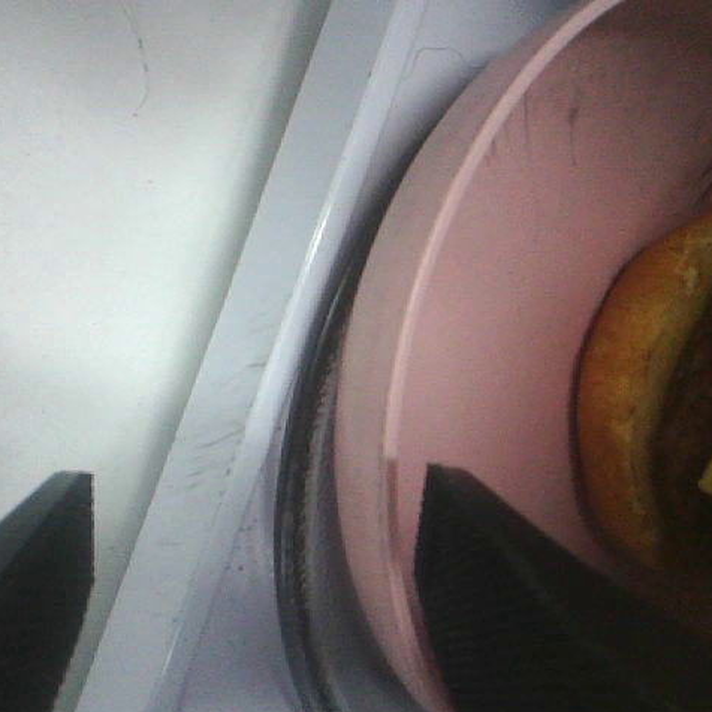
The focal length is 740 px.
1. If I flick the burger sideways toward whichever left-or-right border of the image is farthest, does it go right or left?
left
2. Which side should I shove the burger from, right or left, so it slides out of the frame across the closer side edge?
left
